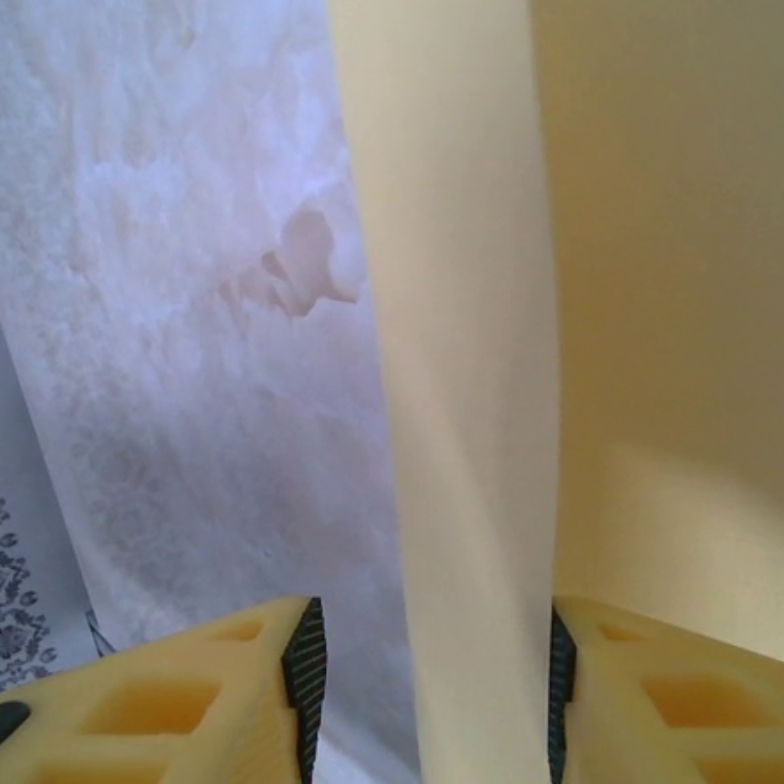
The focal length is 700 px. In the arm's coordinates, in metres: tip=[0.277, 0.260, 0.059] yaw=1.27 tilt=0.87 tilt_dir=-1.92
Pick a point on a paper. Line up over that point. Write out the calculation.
Paper: pixel (463, 376)
Spot straight below the gripper: (643, 495)
Offset right in the image ~ -0.045 m
Offset up in the image ~ 0.007 m
Image right, in the arm's axes = (cos(yaw), sin(yaw)) = (cos(1.27), sin(1.27)) = (0.296, 0.955)
Image up, in the arm's axes = (-sin(yaw), cos(yaw)) = (-0.955, 0.296)
Move = offset right * image right + offset up * image up = -0.045 * (0.296, 0.955) + 0.007 * (-0.955, 0.296) = (-0.020, -0.041) m
Target = tip + move = (0.277, 0.260) + (-0.020, -0.041) = (0.257, 0.219) m
Distance to move = sqrt((-0.020)**2 + (-0.041)**2) = 0.046 m
Lined up before moving (within 0.02 m)? 0.046 >= 0.02, so no
